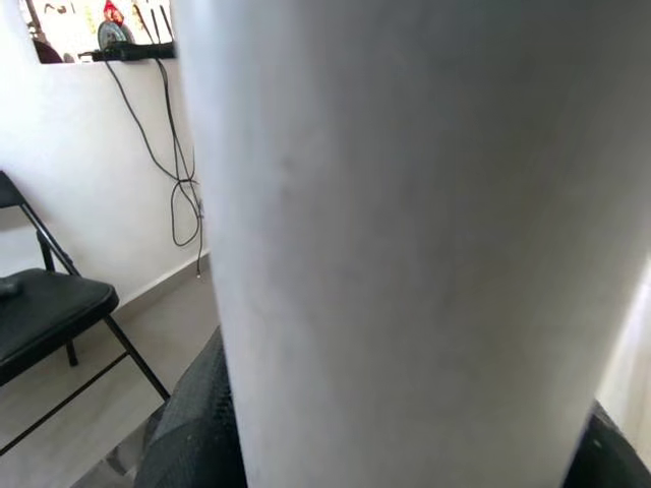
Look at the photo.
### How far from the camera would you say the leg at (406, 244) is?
4.8 cm.

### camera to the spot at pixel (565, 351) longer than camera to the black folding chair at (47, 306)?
No.

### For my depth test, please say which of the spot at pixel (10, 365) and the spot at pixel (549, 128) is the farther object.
The spot at pixel (10, 365).

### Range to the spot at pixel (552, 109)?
4.2 cm.

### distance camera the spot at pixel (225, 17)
4.5 cm.

